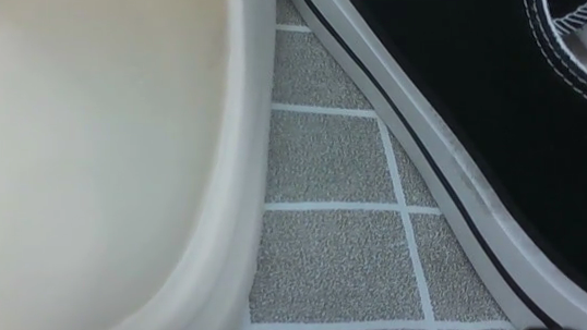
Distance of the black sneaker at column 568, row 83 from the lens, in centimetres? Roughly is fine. 25 cm.
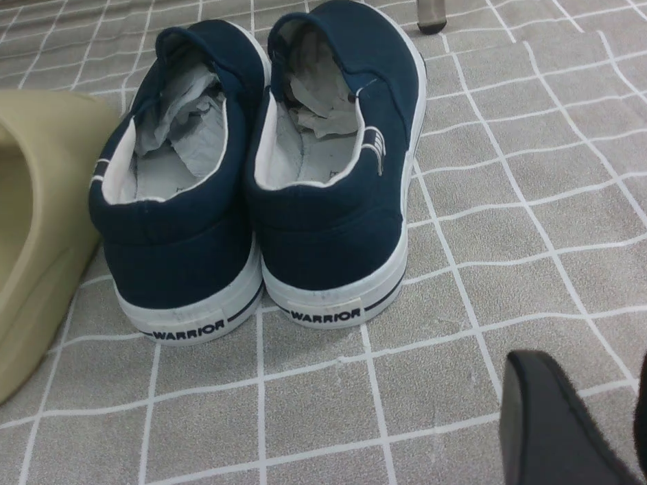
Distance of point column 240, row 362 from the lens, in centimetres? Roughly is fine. 29 cm.
